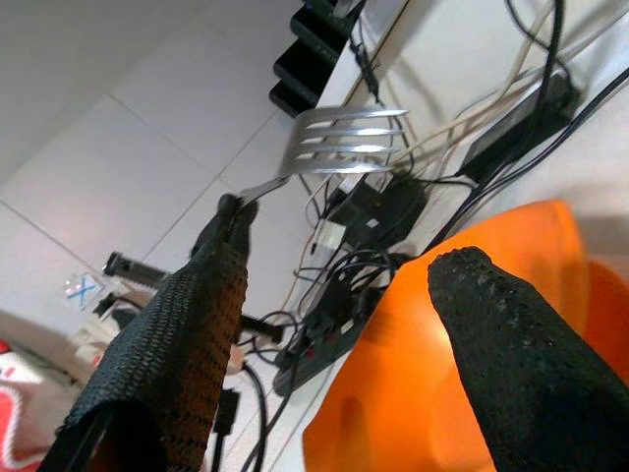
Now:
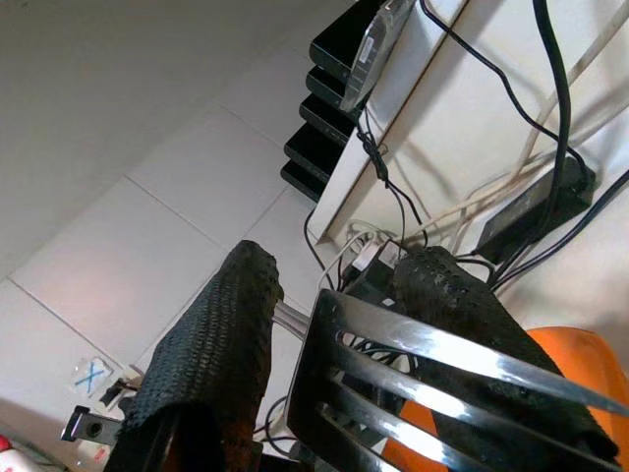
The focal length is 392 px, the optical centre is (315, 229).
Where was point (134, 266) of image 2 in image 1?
[120, 187]
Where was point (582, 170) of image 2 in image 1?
[568, 85]
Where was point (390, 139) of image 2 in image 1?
[383, 54]
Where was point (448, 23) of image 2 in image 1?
out of view
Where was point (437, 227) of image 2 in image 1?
[424, 152]
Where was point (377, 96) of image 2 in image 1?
[372, 5]
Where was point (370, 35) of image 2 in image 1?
out of view
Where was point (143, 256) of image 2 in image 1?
[130, 177]
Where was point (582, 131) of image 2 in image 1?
[574, 44]
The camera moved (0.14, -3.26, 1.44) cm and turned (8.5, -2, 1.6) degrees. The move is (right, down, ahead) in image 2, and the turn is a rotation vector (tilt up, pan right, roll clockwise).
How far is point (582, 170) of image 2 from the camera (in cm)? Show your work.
In image 1: (568, 85)
Lens distortion: small
With the camera's turn undone = (568, 85) rotated by (-8.5, 2, -1.6) degrees = (573, 139)
Shift in y = 139 - 170 = -31 px
Pixels from centre = 139 - 229 = -90 px
Depth = (focal length * move down - pixels from centre * move ahead) / shift = (392 * (-3.26) - (-90) * 1.44) / (-31) = (-1277.92 - (-129.6)) / (-31) = -1148.32 / (-31) = 37.0 cm
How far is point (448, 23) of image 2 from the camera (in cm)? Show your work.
In image 1: out of view, so can't triangulate
Depth by eye: about 35.8 cm
